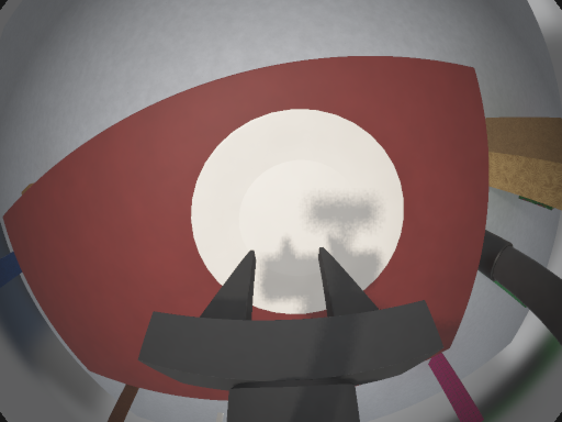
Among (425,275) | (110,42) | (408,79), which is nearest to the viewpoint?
(408,79)

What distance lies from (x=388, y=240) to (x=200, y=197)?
0.748ft

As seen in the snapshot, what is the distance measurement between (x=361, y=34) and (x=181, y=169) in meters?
1.375

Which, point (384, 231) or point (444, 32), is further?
point (444, 32)

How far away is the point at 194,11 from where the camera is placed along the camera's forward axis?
2.823ft

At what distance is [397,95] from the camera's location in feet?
0.687

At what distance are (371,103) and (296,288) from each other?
0.247 m

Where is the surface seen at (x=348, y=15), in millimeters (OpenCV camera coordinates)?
(416, -1200, 889)

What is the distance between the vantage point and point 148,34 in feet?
2.897

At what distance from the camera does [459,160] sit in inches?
9.08

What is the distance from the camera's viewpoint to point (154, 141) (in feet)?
0.727

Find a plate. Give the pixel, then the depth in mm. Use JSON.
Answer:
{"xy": [298, 206], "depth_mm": 242}

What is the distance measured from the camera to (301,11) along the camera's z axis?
0.888 m

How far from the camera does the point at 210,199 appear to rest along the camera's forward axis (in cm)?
22.8

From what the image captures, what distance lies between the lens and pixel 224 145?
208 millimetres

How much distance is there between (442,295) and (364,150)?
31.4 cm

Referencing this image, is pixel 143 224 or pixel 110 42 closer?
pixel 143 224

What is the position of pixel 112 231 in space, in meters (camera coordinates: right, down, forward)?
(-0.254, 0.031, 0.253)
